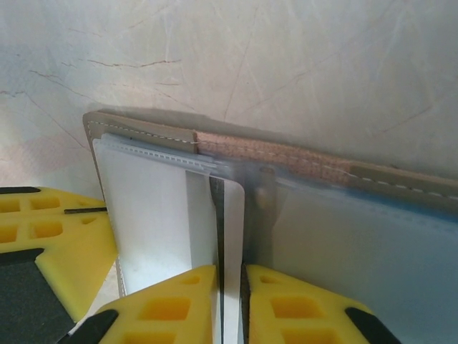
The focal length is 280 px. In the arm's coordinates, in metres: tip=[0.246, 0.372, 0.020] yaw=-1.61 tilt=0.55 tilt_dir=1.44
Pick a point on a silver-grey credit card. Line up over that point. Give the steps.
Silver-grey credit card: at (232, 216)
Going straight down, the gripper lands at: (230, 279)
Gap right in the picture ~ 0.001 m
Gap up in the picture ~ 0.025 m
Picture right, in the arm's axes = (cos(yaw), sin(yaw)) = (cos(-1.61), sin(-1.61)) = (-0.039, -0.999)
Picture up, in the arm's axes = (-sin(yaw), cos(yaw)) = (0.999, -0.039)
Move = gap right * picture right + gap up * picture up = 0.001 * (-0.039, -0.999) + 0.025 * (0.999, -0.039) = (0.025, -0.002) m
Goal = tip + move = (0.246, 0.372) + (0.025, -0.002) = (0.271, 0.370) m
Length of the move = sqrt(0.025**2 + (-0.002)**2) = 0.025 m
Lined up before moving (within 0.02 m)? 0.025 >= 0.02, so no
